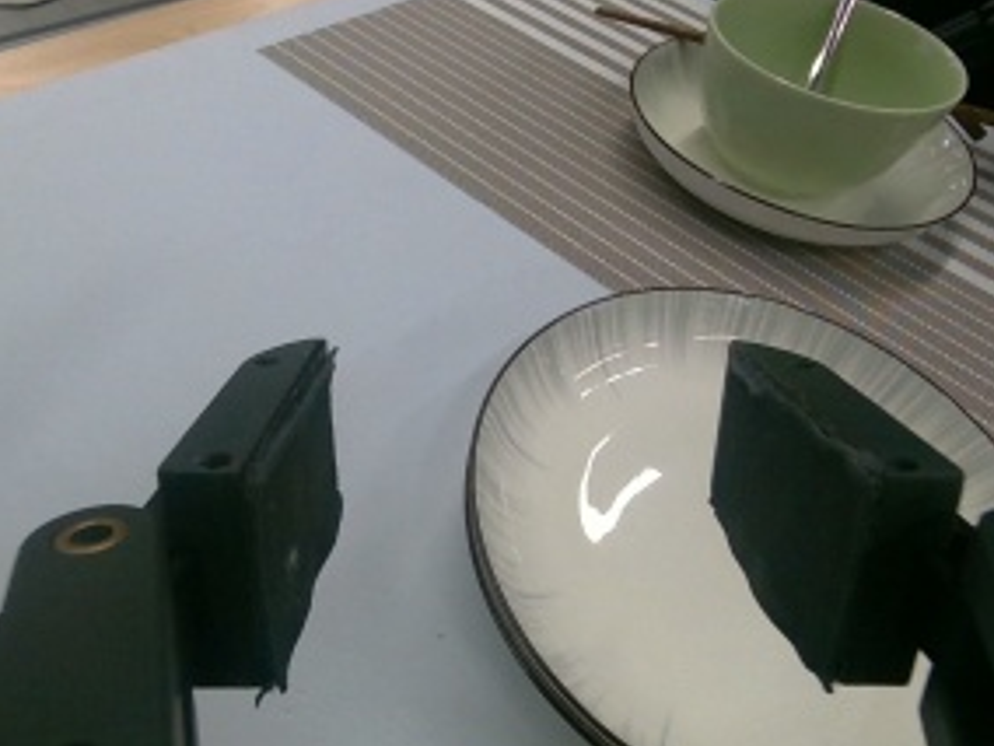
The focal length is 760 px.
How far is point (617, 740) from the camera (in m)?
0.180
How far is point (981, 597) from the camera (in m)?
0.067
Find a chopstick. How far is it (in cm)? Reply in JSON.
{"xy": [673, 29], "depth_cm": 43.1}
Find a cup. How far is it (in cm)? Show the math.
Location: (806, 141)
Edge pixels: (701, 92), (964, 92)
Span in the image = 964 − 701 = 263 px
True span ≈ 11.7 cm
Distance = focal length × true span / span in the image = 760 × 11.7 / 263 = 33.8 cm
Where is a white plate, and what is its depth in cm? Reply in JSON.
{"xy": [656, 656], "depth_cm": 22.1}
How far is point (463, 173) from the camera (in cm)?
37.7
